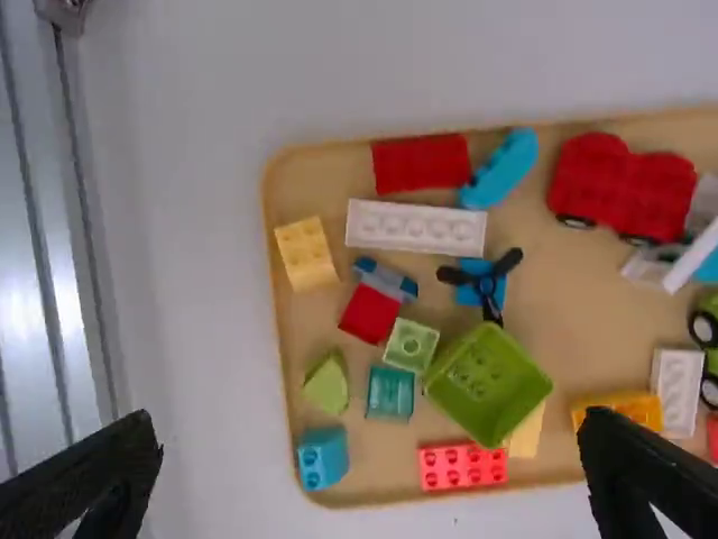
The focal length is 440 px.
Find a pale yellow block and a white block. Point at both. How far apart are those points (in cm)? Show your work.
Pale yellow block: at (303, 244), depth ≈ 29.9 cm
White block: at (377, 225), depth ≈ 30.7 cm
Difference across the image ≈ 5.2 cm
Depth difference = 30.7 - 29.9 = 0.8 cm
Distance = sqrt(difference across the image^2 + depth difference^2) = sqrt(5.2^2 + 0.8^2) = 5.3 cm
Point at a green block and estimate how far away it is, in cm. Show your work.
Location: (485, 382)
Edges: (453, 418), (520, 347)
Apparent span = sqrt((520 - 453)^2 + (418 - 347)^2) = 98 px
Real span ≈ 6.5 cm
Depth = focal length * real span / apparent span = 440 * 6.5 / 98 = 29.2 cm
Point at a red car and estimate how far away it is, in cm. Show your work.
Location: (634, 193)
Edges: (556, 170), (687, 207)
Apparent span = sqrt((687 - 556)^2 + (207 - 170)^2) = 136 px
Real span ≈ 9.2 cm
Depth = focal length * real span / apparent span = 440 * 9.2 / 136 = 29.8 cm
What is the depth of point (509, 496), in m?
0.341
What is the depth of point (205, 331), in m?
0.323
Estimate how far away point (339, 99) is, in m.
0.312
